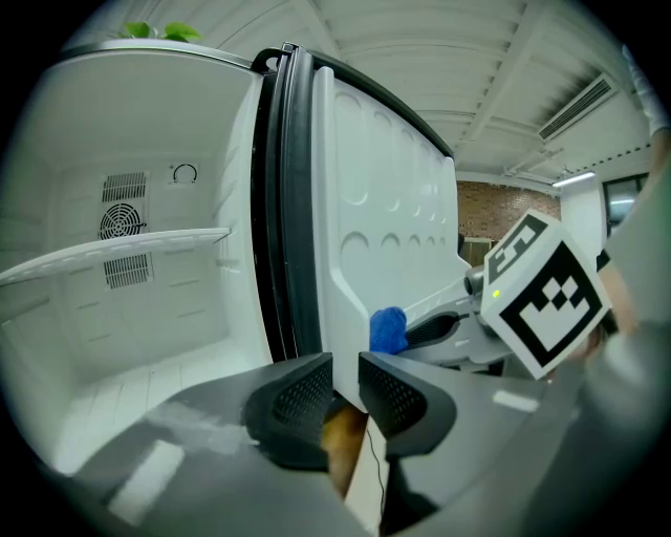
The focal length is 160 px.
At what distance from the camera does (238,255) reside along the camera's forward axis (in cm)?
14.5

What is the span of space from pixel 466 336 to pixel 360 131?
0.786 ft

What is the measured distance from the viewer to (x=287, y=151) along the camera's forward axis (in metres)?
0.100

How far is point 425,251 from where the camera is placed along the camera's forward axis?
0.267 metres

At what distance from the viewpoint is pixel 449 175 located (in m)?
0.284

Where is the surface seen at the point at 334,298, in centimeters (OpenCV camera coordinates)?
(-0.5, 2.1, 12.9)

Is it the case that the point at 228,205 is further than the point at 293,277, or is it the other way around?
the point at 228,205

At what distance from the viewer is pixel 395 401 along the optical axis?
6.7 cm

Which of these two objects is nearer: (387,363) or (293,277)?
(387,363)

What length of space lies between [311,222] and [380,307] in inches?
5.67

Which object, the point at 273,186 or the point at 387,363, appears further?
the point at 273,186

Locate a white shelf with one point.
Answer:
(114, 252)

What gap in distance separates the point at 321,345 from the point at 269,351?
6.4cm

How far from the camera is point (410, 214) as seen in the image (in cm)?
22.4

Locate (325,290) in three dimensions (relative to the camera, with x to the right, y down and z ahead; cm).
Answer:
(-1.4, 1.5, 13.6)

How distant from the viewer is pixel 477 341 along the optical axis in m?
0.096

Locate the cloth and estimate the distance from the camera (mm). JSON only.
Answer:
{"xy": [388, 329], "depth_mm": 150}

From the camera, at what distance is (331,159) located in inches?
4.56

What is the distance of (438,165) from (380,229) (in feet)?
0.846
